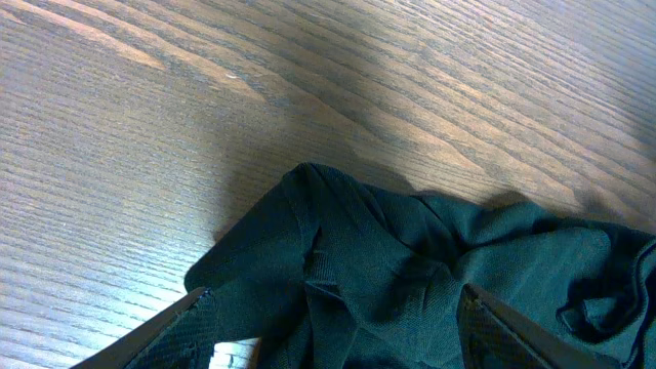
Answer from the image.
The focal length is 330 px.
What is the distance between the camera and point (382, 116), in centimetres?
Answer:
The camera is 22.2 centimetres from point (382, 116).
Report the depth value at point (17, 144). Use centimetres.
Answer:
Maybe 17.2 centimetres.
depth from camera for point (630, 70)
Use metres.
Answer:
Close to 0.282 metres.
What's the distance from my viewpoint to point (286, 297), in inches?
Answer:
The camera is 7.2 inches from point (286, 297).
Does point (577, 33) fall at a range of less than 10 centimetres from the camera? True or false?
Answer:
false
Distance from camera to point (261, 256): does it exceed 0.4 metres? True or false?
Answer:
false
